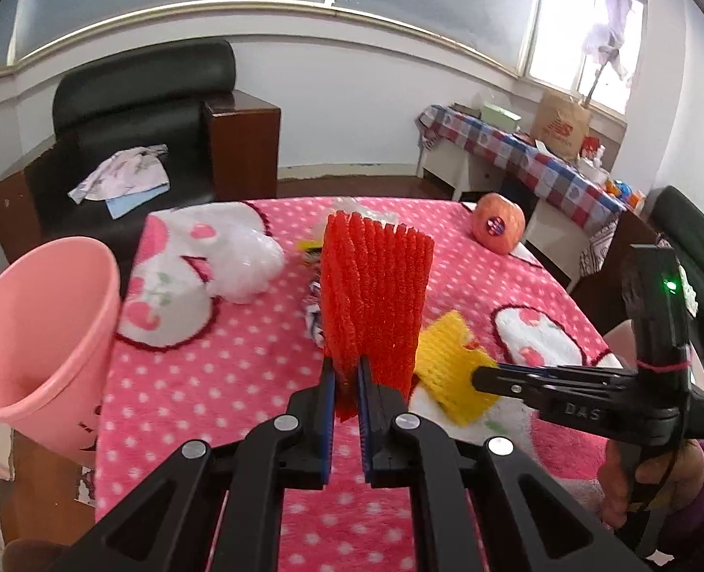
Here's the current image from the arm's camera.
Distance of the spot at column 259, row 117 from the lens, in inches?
25.1 inches.
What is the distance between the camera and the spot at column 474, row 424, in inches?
7.6 inches.
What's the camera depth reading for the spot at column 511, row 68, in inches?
62.2 inches.
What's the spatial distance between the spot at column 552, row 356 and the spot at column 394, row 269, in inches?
9.4 inches.
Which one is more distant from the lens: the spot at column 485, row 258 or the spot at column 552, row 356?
The spot at column 485, row 258.
